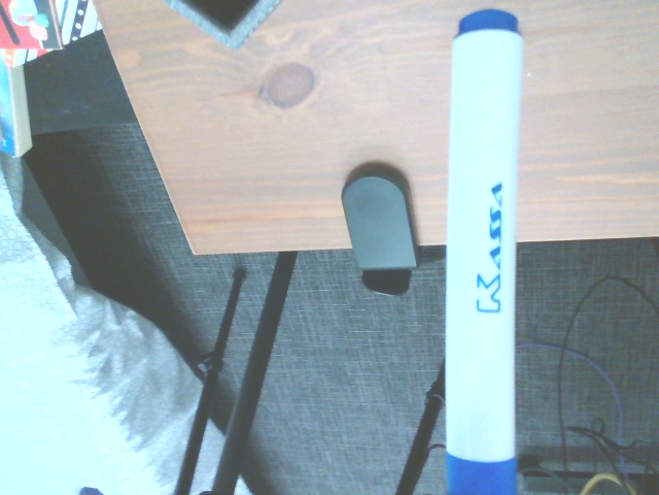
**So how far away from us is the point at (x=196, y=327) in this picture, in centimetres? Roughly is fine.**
164 centimetres

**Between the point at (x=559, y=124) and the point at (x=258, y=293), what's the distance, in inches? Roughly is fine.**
49 inches

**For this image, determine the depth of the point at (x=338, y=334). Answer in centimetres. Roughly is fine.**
159 centimetres

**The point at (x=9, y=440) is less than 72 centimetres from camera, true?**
nope

